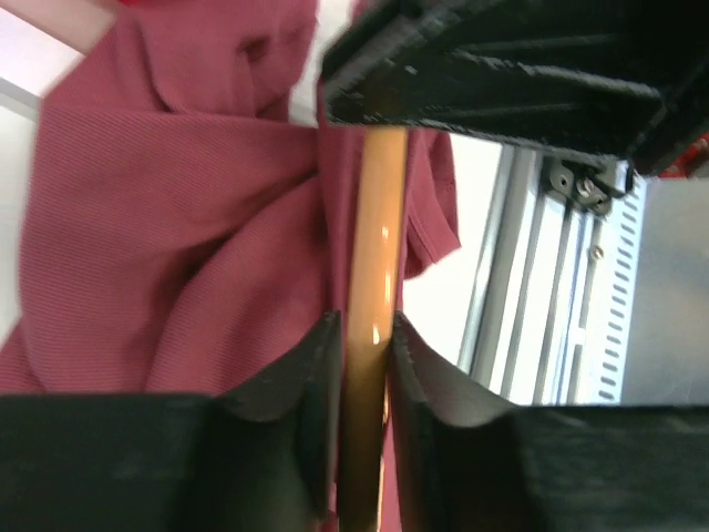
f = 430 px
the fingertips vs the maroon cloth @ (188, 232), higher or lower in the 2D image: lower
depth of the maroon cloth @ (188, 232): 198 millimetres
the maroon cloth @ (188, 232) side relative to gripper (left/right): left
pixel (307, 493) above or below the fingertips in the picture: below
